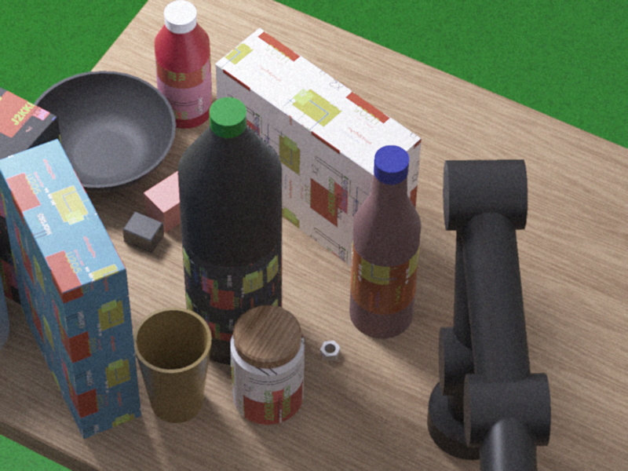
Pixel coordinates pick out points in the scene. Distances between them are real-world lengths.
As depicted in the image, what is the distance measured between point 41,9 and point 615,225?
1.489 meters

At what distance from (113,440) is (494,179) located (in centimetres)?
43.2

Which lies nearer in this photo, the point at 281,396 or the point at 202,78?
the point at 281,396

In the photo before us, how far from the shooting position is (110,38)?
326.5cm

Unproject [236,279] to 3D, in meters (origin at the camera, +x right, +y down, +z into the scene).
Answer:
(-0.067, 0.038, 1.832)

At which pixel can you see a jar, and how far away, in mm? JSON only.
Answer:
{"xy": [268, 364], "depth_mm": 1821}

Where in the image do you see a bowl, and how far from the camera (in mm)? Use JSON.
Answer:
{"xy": [111, 127], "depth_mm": 2099}

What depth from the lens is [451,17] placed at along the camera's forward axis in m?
3.300

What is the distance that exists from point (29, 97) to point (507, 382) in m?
1.636

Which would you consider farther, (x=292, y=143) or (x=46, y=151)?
(x=292, y=143)

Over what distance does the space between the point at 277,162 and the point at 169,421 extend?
0.280 meters

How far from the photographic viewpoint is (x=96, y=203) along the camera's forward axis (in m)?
2.049

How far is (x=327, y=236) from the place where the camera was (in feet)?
6.569

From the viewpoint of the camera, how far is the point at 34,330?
6.358 feet

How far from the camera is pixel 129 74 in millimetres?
2146

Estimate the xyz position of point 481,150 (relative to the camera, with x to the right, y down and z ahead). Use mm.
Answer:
(166, -84, 2093)

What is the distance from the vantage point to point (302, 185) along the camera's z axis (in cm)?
197.4

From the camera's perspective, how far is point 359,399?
6.302ft

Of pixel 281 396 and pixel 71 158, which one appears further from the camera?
pixel 71 158
